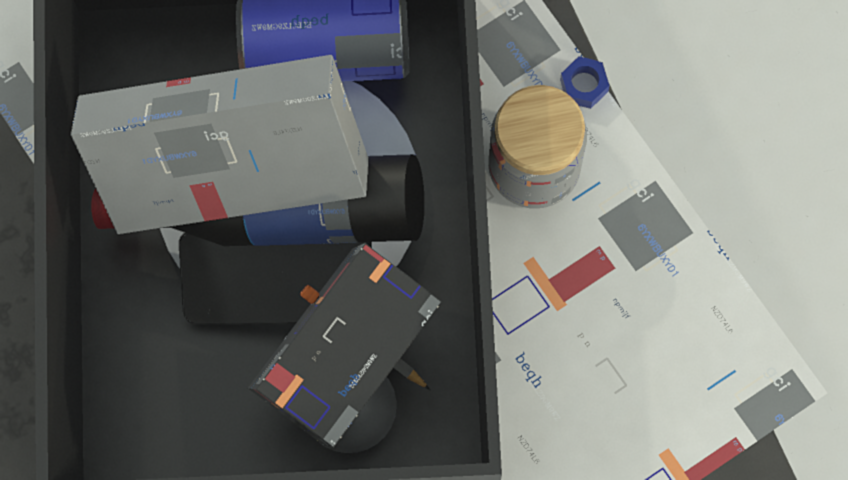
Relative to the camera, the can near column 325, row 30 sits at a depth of 1.73 metres.
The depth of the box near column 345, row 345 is 1.60 metres.
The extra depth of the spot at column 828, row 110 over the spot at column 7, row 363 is 0.76 metres.
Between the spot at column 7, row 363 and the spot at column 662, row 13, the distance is 1.02 metres.
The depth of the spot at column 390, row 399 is 1.69 metres.
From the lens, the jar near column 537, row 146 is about 1.69 metres away.
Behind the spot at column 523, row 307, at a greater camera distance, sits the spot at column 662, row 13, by 0.78 metres.
